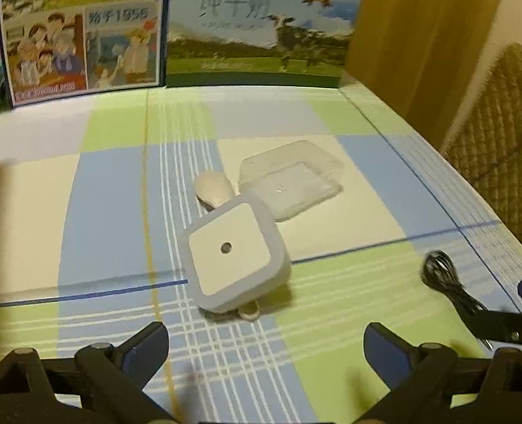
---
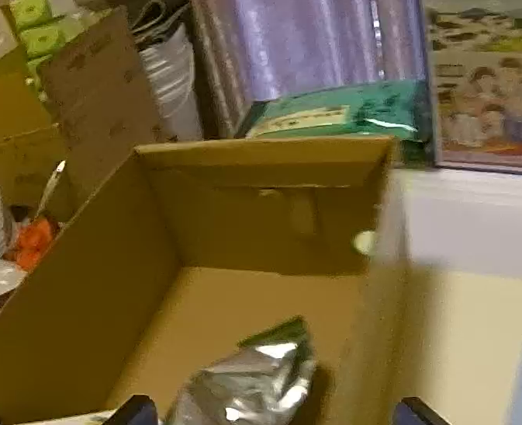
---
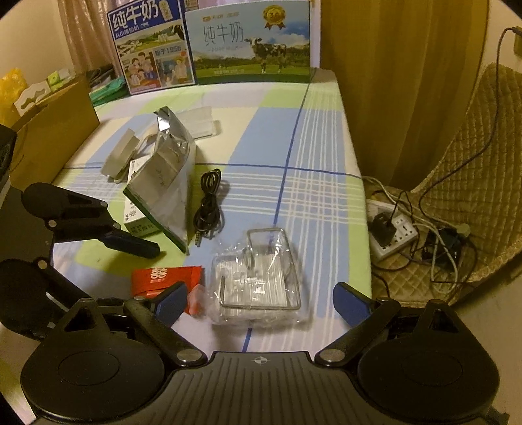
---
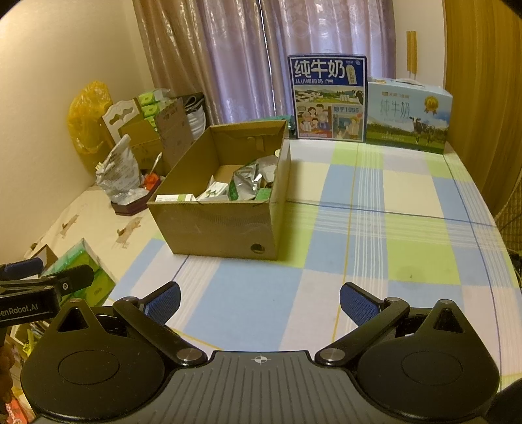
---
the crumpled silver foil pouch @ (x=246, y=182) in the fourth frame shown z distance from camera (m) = 0.508
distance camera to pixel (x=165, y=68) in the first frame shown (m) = 0.441
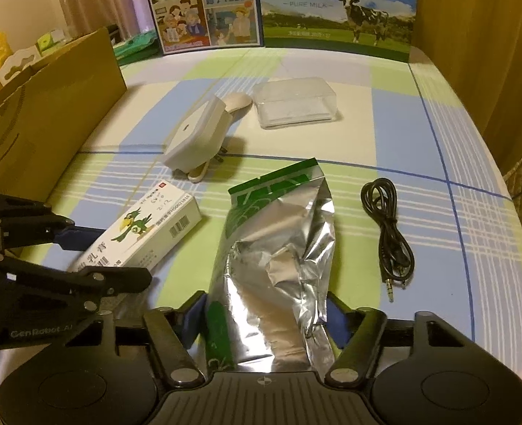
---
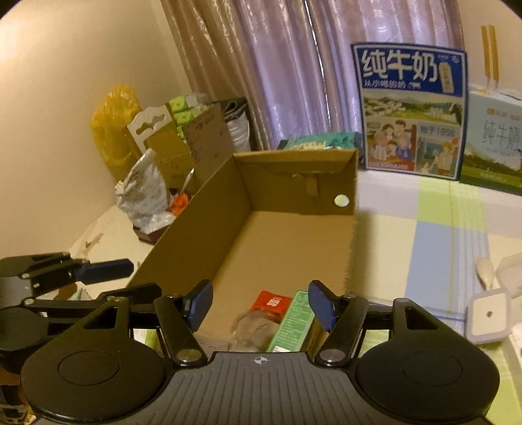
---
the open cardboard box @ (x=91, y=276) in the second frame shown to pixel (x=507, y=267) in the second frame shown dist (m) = 0.320
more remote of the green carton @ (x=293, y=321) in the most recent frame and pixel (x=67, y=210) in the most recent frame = pixel (x=67, y=210) in the most recent frame
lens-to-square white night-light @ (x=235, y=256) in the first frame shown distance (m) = 0.210
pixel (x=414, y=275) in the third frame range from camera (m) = 0.512
